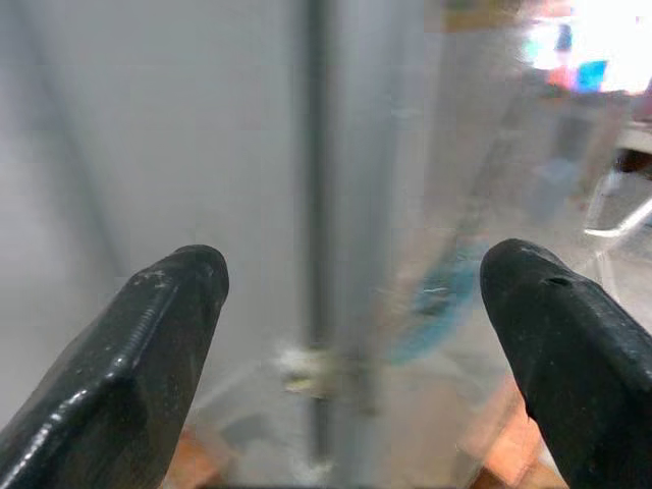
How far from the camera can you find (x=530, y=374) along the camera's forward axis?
7.4 cm

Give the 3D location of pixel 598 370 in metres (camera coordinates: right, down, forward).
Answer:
(0.041, 0.019, 0.063)

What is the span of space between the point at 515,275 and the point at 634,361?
0.02 meters

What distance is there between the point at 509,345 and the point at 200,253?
0.213 ft

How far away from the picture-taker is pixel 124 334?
0.06 meters

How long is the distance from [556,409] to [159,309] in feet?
0.22

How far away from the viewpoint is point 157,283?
0.07 metres

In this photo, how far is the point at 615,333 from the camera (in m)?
0.07

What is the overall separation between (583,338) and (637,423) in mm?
16

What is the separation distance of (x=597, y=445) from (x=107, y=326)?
0.07 metres

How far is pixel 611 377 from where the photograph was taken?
6.0 centimetres

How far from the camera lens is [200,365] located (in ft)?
0.28

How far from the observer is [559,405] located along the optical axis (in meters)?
0.07

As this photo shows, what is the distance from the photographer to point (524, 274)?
78mm

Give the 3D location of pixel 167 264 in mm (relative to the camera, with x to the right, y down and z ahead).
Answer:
(-30, 4, 78)

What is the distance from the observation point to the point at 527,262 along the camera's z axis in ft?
0.25

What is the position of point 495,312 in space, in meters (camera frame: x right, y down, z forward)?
(0.034, 0.014, 0.086)

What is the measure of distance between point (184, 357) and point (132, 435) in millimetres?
17
